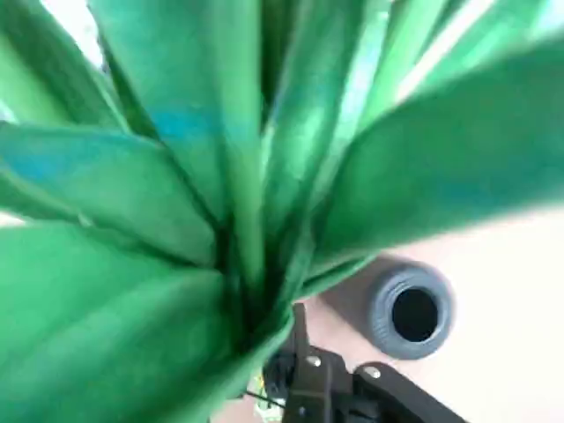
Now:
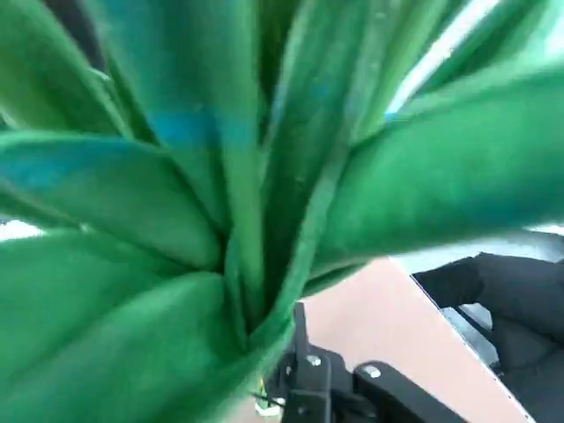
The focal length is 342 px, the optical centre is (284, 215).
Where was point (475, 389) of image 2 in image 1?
out of view
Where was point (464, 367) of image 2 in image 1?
out of view
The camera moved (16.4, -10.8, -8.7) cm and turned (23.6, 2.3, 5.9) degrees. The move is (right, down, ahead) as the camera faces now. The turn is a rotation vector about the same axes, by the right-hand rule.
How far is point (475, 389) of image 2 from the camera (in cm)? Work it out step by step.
Same point in image 1: out of view, so can't triangulate
Depth ~ 64.9 cm
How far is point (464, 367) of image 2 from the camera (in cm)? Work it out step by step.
Same point in image 1: out of view, so can't triangulate
Depth ~ 66.5 cm
